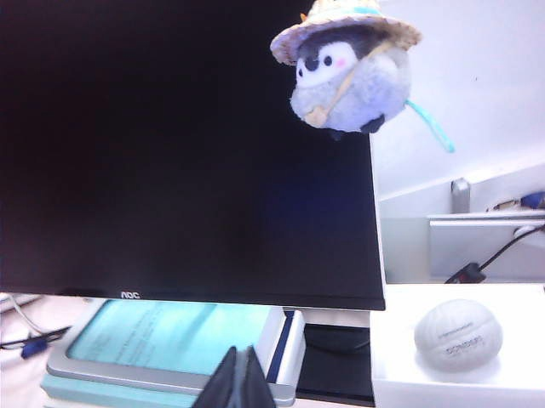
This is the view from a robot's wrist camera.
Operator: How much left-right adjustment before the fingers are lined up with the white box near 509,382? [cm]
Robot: 20.0 centimeters to the right.
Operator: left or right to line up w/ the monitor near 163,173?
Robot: Left.
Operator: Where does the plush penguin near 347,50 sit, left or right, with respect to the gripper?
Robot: Right.
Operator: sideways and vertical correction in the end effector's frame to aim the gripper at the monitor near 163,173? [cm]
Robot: 8.8 centimeters to the left, then 6.3 centimeters down.
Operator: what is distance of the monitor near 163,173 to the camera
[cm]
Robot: ~31.5 centimeters.
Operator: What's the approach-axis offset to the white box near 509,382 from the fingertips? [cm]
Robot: ~14.0 centimeters.
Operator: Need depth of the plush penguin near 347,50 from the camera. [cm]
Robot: ~17.7 centimeters.
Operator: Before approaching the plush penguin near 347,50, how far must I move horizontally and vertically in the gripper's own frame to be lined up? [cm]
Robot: 3.8 centimeters to the right, then 4.8 centimeters up.
